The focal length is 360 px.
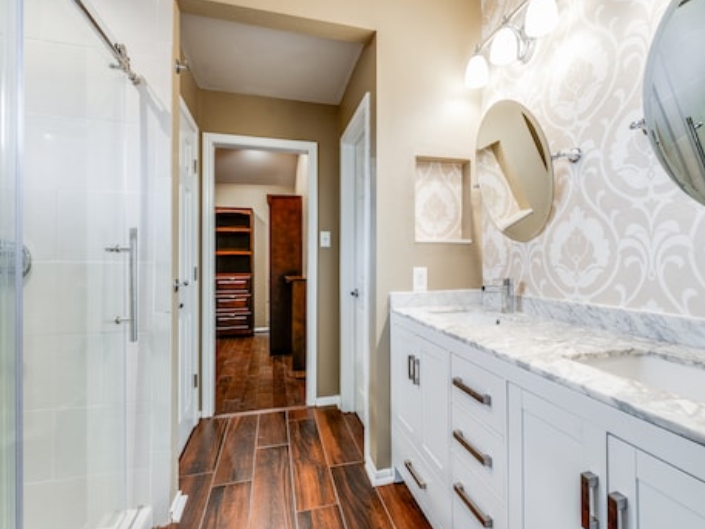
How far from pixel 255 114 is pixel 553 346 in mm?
2536

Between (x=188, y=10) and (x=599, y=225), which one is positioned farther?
(x=188, y=10)

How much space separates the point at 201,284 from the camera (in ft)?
8.47

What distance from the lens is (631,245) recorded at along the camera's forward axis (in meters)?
1.17

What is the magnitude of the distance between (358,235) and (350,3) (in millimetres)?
1343

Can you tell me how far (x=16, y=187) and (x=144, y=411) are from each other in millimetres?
995

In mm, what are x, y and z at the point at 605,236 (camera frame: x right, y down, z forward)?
(897, -97, 1264)

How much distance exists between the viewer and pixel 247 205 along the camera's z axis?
5.73 m

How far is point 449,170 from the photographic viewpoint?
2.01 metres

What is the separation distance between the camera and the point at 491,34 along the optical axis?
5.86 feet

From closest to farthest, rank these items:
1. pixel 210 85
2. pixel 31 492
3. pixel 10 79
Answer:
pixel 10 79, pixel 31 492, pixel 210 85

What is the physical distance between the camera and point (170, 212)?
158 centimetres

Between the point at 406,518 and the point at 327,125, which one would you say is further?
the point at 327,125

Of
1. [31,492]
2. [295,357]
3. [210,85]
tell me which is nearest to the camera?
[31,492]

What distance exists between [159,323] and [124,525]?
79 cm

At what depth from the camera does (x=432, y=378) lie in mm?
1400

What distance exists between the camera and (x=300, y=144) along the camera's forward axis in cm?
281

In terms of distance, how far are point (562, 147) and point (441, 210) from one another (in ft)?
2.19

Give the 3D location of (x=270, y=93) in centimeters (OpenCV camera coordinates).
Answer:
(-60, -127, 271)

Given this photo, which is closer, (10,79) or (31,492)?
(10,79)

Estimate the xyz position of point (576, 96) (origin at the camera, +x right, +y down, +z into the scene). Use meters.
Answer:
(0.86, -0.65, 1.39)

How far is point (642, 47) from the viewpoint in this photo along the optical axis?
1.15 meters

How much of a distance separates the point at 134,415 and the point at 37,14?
1470mm
